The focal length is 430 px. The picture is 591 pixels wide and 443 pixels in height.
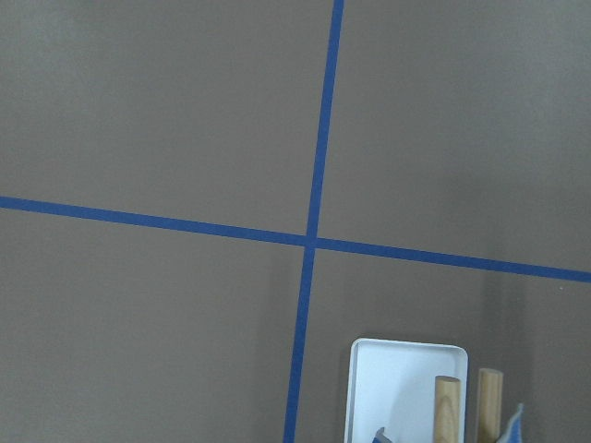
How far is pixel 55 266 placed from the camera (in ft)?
1.239

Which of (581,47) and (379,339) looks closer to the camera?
(379,339)

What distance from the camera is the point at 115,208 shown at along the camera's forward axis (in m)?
0.386

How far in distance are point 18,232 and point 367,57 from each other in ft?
1.172

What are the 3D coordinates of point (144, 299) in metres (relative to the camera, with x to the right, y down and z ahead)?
(-0.134, 0.067, 0.381)

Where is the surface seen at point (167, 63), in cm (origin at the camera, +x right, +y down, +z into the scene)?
(-11.9, -15.0, 39.9)

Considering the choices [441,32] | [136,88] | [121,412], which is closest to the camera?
[121,412]

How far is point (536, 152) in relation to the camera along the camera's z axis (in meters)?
0.418

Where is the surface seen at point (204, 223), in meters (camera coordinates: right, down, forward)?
(-0.083, 0.000, 0.390)

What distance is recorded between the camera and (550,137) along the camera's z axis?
42.1 cm

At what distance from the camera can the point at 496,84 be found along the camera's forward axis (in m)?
0.421

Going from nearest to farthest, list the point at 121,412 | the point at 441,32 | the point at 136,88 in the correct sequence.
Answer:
the point at 121,412
the point at 136,88
the point at 441,32

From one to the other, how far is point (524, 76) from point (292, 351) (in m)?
0.350

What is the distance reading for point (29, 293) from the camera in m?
0.374

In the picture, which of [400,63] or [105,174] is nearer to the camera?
[105,174]

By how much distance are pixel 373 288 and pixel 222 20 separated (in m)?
0.289

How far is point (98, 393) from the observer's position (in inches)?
14.63

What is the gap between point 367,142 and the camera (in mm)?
407

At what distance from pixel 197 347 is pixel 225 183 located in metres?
0.149

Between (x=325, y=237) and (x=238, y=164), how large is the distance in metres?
0.105

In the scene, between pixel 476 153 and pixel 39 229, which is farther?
pixel 476 153

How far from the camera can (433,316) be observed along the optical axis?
39.8cm

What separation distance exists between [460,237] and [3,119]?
0.433 m
